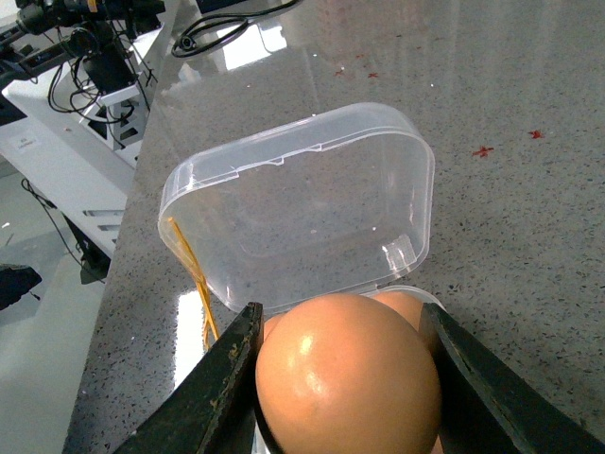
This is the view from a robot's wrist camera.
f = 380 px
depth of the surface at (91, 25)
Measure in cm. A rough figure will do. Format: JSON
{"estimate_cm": 91}
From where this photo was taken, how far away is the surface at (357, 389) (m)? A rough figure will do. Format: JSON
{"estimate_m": 0.07}
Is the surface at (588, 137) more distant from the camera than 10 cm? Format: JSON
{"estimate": true}
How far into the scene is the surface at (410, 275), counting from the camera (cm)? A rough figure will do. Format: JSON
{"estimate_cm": 25}
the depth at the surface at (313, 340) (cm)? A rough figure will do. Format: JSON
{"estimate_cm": 8}
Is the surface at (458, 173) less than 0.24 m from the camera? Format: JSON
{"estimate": false}
